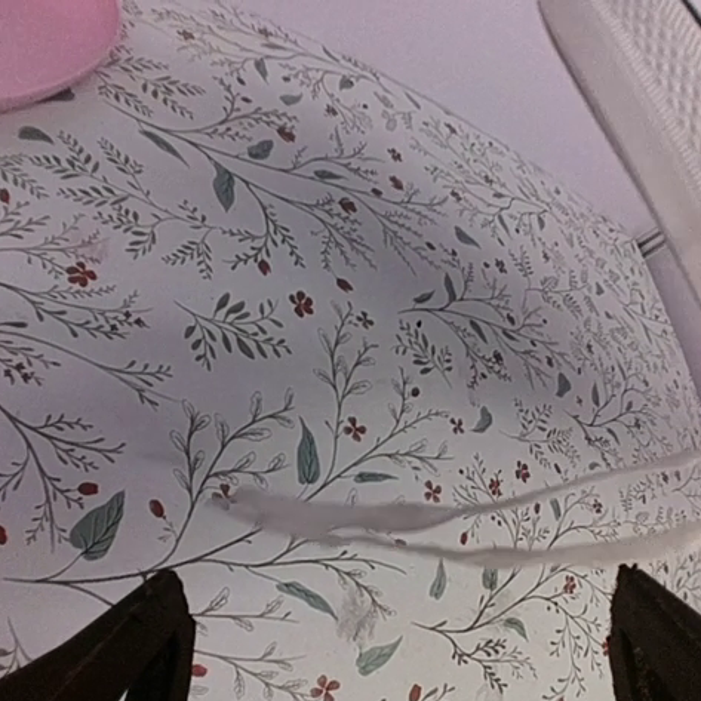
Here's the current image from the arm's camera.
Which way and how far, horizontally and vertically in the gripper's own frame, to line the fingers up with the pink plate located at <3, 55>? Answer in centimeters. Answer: Shift 24.5 centimeters to the left and 16.1 centimeters up.
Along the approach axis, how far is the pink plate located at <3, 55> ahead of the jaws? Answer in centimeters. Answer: 20.3 centimeters from the fingertips.
